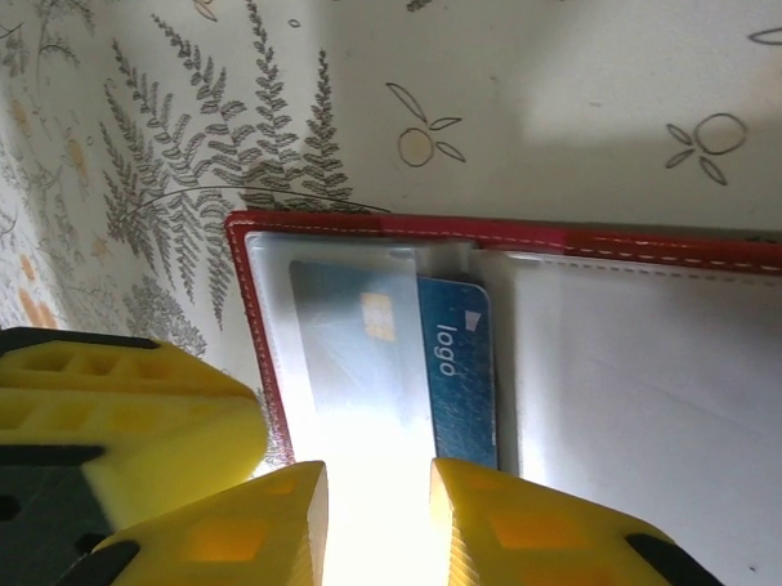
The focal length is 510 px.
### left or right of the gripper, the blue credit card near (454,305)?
Right

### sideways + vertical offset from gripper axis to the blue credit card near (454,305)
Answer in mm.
Right: 15 millimetres / up: 28 millimetres

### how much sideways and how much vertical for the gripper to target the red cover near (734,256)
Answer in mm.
Right: 51 millimetres / up: 46 millimetres

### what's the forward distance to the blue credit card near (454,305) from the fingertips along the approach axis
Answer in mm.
18 millimetres

